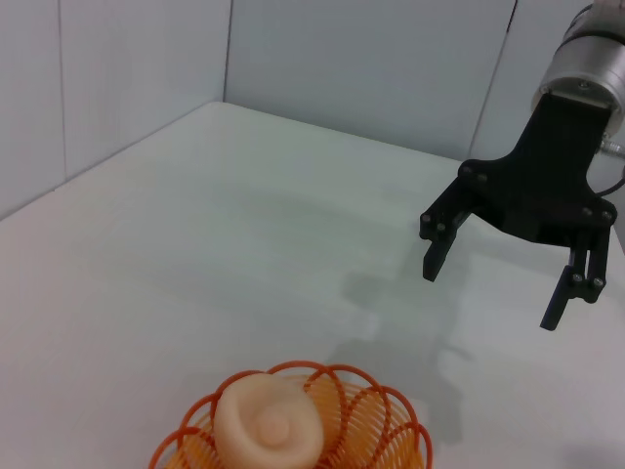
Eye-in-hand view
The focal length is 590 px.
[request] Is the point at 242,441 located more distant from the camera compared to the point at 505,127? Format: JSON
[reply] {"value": false}
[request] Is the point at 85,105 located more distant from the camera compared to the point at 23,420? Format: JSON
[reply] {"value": true}
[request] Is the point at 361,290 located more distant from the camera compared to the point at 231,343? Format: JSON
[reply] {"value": true}
